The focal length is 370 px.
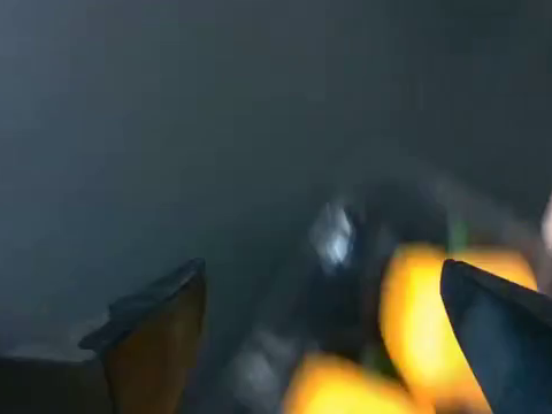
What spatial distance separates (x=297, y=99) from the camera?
0.804ft

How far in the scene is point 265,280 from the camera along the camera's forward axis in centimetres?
23.9

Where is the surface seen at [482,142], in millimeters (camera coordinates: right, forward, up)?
(139, 243, 44)

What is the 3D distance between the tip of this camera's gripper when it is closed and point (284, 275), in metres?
0.133

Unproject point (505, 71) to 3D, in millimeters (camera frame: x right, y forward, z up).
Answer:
(156, 246, 92)

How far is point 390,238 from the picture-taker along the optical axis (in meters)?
0.241

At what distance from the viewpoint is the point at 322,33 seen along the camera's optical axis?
247 mm

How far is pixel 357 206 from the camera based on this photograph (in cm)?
24.2

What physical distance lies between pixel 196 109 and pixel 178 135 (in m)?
0.020

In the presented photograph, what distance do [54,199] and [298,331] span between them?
0.177m

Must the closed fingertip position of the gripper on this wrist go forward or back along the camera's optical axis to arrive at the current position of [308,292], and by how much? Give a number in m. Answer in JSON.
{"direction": "forward", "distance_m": 0.130}

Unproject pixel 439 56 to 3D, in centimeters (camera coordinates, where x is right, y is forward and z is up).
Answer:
(11.1, 24.6, 10.1)

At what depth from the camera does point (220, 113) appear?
0.245 meters

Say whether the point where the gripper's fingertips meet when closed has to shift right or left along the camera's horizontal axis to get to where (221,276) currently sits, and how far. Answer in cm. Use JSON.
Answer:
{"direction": "left", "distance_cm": 5.0}

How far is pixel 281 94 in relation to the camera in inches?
9.66

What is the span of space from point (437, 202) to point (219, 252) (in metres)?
0.147

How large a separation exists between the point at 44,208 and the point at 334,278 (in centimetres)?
19.1

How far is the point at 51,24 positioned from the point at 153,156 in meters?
0.110

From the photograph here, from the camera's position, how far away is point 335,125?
0.801 ft

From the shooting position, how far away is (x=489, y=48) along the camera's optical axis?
9.71 inches

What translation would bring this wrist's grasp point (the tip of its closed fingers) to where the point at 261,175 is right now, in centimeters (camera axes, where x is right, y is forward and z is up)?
(-2.4, 13.4, 4.1)

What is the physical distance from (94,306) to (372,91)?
0.227m
